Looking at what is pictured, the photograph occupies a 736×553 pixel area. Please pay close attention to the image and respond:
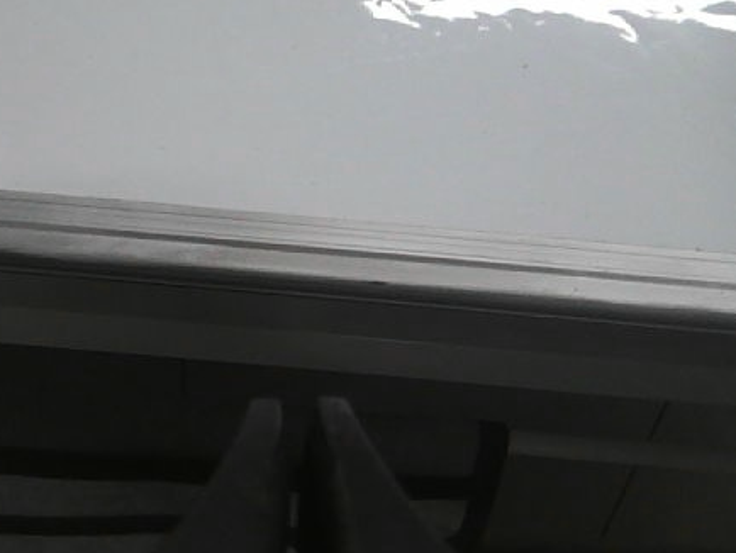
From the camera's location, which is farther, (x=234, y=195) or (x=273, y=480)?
(x=234, y=195)

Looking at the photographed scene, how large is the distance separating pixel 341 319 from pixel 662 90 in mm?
116

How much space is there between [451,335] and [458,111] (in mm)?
66

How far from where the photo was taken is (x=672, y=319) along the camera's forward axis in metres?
0.243

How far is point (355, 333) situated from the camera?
0.254 meters

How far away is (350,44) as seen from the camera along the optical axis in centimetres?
24.6

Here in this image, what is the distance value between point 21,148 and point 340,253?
9.8 cm

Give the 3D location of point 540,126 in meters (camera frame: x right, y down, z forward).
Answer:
(0.050, -0.044, 0.248)

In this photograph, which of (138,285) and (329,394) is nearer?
(138,285)

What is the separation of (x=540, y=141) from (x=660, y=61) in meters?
0.043

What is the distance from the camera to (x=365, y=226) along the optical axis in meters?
0.242

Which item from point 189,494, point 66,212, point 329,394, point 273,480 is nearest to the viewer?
point 273,480

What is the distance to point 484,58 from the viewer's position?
24.9 centimetres

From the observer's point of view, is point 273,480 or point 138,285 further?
point 138,285

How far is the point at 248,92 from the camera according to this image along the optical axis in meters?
0.243

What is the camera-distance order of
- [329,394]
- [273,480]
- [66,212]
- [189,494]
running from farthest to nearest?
1. [189,494]
2. [329,394]
3. [66,212]
4. [273,480]

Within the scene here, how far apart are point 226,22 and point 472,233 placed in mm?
96

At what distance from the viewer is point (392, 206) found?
24.4 centimetres

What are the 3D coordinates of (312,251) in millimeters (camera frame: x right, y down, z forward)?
(-16, -7, 236)

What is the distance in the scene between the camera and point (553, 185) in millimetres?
247

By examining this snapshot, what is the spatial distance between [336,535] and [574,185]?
0.602 feet

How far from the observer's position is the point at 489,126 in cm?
24.7

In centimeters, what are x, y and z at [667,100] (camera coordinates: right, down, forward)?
(8.7, -5.2, 25.1)
